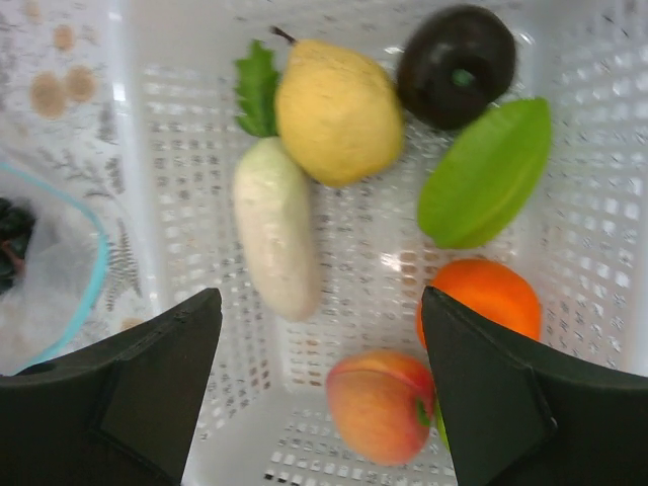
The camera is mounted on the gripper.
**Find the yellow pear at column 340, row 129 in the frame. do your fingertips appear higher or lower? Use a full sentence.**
In the frame, the fingertips appear lower than the yellow pear at column 340, row 129.

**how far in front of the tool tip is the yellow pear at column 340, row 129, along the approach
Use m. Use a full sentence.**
Depth-wise, along the approach, the yellow pear at column 340, row 129 lies in front of the fingers by 0.10 m.

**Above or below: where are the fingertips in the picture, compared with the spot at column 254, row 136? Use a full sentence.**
In the picture, the fingertips are below the spot at column 254, row 136.

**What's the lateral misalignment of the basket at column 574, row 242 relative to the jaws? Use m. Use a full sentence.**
With respect to the gripper tips, the lateral displacement of the basket at column 574, row 242 is 0.14 m right.

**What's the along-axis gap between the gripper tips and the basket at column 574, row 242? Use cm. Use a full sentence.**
The fingertips would draw level with the basket at column 574, row 242 after a forward move of 6 cm.

